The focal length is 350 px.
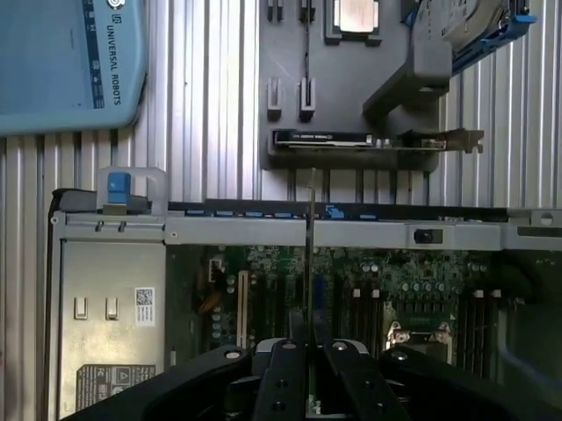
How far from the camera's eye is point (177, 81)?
0.388m

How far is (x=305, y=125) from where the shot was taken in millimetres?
386

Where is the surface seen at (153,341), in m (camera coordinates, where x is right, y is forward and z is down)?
(-0.084, 0.227, 0.084)

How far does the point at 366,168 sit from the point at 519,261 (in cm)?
18.7

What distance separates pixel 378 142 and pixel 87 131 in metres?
0.313

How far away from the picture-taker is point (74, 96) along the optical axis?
0.350 meters

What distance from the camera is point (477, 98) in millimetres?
412

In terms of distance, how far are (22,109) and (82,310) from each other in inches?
9.85

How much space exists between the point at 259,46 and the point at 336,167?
0.530ft

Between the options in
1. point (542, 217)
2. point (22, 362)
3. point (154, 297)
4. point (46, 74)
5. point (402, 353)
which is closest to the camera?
point (402, 353)

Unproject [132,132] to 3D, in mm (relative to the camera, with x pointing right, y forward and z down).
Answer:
(-166, 385, -92)

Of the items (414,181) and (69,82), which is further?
(414,181)

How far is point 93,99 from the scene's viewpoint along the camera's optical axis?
351mm

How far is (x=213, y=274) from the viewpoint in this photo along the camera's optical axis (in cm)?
35.3

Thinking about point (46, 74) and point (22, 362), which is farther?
point (22, 362)

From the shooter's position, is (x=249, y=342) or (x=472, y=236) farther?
(x=249, y=342)

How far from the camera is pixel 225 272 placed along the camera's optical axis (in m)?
0.375

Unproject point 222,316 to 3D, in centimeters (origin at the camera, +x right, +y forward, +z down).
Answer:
(-6.3, 37.5, 11.1)

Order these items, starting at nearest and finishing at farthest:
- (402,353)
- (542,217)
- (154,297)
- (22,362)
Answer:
1. (402,353)
2. (154,297)
3. (542,217)
4. (22,362)

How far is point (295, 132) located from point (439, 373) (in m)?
0.258

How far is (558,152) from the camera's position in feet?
1.371

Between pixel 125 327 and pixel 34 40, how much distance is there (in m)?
0.317

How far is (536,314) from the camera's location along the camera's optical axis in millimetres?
343
